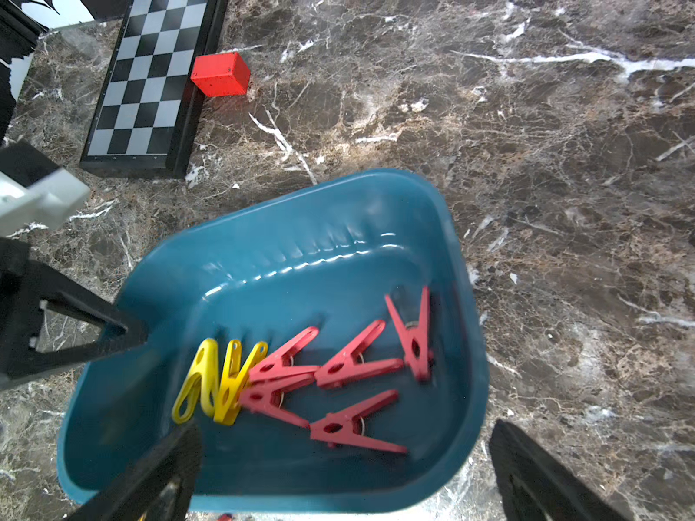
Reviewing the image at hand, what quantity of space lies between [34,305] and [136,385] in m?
0.09

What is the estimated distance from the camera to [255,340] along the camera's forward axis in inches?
9.57

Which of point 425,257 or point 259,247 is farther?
point 259,247

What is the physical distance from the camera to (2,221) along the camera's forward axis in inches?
7.41

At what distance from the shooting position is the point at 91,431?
186 mm

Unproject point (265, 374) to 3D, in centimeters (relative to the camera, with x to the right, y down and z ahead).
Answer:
(-6.2, 8.0, 21.7)

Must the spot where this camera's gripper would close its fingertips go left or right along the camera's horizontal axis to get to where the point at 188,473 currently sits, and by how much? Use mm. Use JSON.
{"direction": "left", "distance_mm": 47}

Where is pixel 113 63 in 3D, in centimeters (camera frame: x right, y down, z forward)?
(-30.9, -24.1, 38.5)

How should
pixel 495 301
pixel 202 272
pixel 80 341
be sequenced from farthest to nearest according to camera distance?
1. pixel 80 341
2. pixel 202 272
3. pixel 495 301

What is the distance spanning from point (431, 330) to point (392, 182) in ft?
0.31

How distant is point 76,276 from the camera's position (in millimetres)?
362

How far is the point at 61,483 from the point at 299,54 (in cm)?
40.4

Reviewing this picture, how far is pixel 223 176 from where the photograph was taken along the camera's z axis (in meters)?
0.34

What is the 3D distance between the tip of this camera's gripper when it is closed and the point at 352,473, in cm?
10.5

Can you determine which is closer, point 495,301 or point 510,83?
point 495,301

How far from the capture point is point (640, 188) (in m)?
0.23

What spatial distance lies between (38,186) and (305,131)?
223 millimetres

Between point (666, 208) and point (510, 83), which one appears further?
point (510, 83)

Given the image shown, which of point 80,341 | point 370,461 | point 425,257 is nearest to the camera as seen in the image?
point 370,461

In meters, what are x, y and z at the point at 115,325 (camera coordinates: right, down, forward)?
(-0.168, 0.044, 0.208)

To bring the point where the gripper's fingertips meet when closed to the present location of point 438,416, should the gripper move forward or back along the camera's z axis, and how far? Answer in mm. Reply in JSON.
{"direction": "forward", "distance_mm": 83}

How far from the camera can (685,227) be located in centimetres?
21.9

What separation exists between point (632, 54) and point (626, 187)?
113mm

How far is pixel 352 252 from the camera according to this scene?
24.0 cm

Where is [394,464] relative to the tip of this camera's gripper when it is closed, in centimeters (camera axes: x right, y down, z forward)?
(2.9, 6.2, 8.0)

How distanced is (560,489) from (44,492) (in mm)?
483

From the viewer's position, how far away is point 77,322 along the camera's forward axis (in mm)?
345
